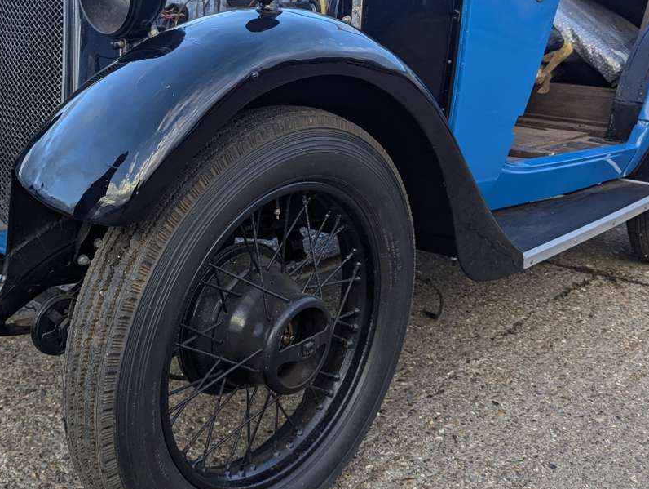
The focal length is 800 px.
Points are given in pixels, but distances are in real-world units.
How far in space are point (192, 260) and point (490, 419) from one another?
125 cm

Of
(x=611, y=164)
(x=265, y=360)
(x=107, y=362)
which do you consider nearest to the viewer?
(x=107, y=362)

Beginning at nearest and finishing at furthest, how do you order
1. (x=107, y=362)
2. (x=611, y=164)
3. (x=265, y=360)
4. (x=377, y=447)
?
1. (x=107, y=362)
2. (x=265, y=360)
3. (x=377, y=447)
4. (x=611, y=164)

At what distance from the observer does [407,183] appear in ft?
7.15

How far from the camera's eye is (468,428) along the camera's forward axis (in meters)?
2.36

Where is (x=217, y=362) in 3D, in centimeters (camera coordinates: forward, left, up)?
(173, 23, -26)

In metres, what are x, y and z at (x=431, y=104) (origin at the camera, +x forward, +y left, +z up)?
(1.92, -0.25, 0.34)

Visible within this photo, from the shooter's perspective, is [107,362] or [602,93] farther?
[602,93]

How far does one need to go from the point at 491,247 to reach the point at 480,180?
487 millimetres

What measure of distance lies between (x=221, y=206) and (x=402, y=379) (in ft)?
4.08

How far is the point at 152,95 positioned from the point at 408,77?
64cm

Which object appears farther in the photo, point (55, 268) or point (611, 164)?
point (611, 164)

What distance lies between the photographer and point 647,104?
3434mm

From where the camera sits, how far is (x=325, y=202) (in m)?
1.85

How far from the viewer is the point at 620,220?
2984 mm

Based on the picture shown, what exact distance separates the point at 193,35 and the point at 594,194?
6.93 ft

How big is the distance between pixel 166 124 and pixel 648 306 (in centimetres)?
252

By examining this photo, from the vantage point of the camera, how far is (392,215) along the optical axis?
6.29 ft

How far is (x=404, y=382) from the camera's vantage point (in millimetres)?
2573

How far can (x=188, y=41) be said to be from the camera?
158 cm

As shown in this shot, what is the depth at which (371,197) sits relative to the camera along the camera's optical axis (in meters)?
1.85

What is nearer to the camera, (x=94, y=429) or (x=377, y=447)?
(x=94, y=429)

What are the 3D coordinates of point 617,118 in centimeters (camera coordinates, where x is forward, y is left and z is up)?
(351, -125, 54)
